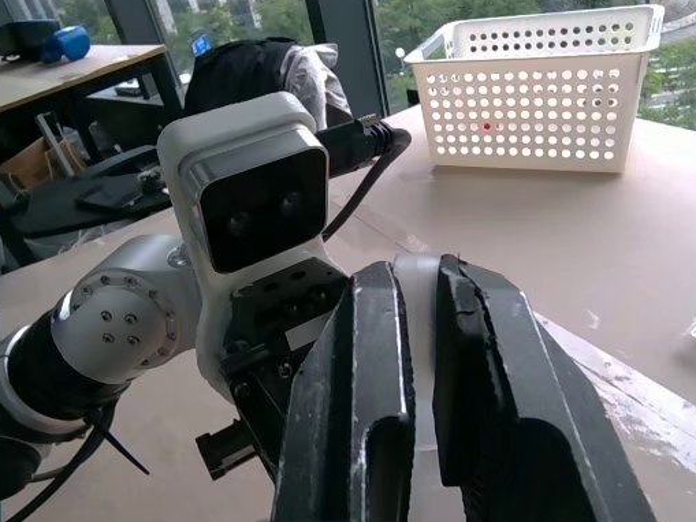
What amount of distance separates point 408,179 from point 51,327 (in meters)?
0.46

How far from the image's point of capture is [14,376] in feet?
0.89

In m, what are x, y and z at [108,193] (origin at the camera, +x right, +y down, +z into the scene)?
(-0.498, -0.141, 1.125)

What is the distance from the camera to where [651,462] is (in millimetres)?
304

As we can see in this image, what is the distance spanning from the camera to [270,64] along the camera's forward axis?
110.7 centimetres

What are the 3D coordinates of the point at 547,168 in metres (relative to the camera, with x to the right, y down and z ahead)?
(0.224, -0.103, 0.596)

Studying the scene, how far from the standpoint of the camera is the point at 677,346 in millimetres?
364

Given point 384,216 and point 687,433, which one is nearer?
point 687,433

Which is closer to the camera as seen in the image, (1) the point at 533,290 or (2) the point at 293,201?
(2) the point at 293,201

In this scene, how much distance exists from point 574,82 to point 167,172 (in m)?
0.48

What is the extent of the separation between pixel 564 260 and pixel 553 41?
34.5 centimetres

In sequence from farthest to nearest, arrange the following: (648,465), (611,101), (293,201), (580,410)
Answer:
(611,101)
(648,465)
(293,201)
(580,410)

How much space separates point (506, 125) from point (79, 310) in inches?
19.13

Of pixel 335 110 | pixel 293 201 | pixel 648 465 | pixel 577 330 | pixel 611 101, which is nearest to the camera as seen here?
pixel 293 201

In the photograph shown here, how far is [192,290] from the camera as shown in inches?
9.96

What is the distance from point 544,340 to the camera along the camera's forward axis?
0.235ft

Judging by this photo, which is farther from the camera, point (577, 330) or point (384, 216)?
point (384, 216)

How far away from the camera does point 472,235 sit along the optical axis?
52.6 centimetres

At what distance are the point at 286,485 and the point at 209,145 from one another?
12.9 cm

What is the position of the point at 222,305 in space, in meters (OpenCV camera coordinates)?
(-0.046, 0.017, 0.200)

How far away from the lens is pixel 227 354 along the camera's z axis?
18.8 cm

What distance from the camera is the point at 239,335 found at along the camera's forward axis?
192 mm

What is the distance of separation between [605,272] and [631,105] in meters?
0.19
